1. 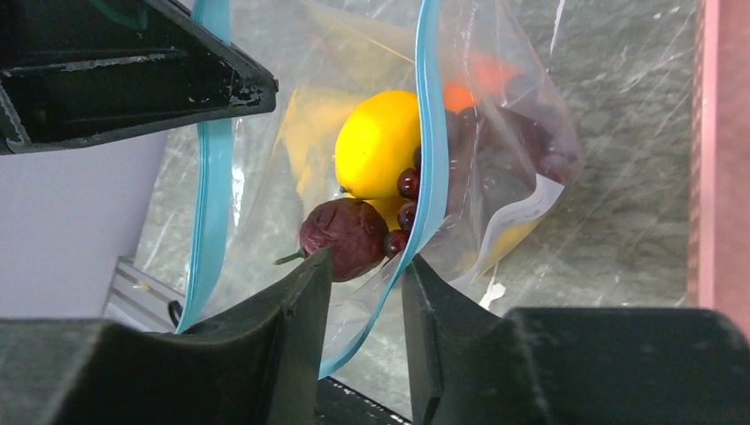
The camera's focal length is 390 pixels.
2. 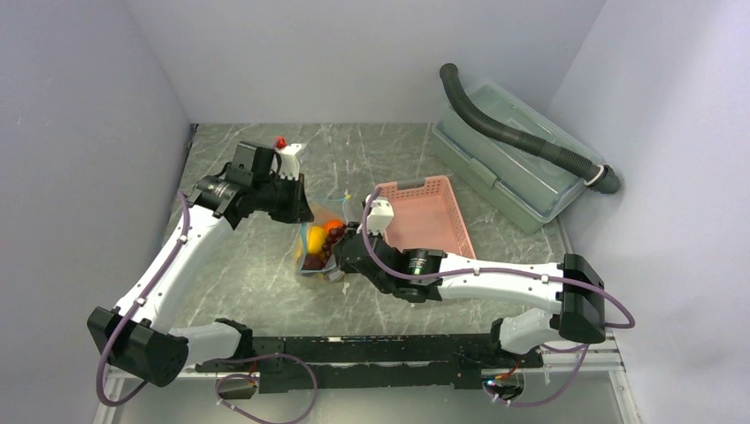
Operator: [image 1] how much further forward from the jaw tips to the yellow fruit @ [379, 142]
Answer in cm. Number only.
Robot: 10.8
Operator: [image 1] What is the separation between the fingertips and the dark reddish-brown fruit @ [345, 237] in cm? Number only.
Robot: 8.6
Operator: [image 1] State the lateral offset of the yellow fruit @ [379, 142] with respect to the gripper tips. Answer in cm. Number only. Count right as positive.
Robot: +0.3
